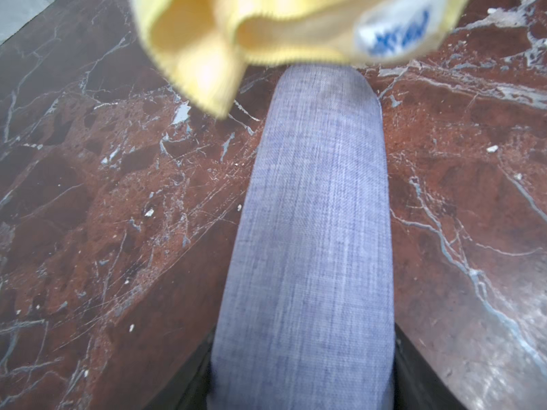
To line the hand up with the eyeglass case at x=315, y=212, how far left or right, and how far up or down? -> Correction is 0.4 centimeters to the right and 4.6 centimeters up.
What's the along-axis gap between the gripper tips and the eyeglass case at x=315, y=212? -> Looks like 1.4 centimeters.
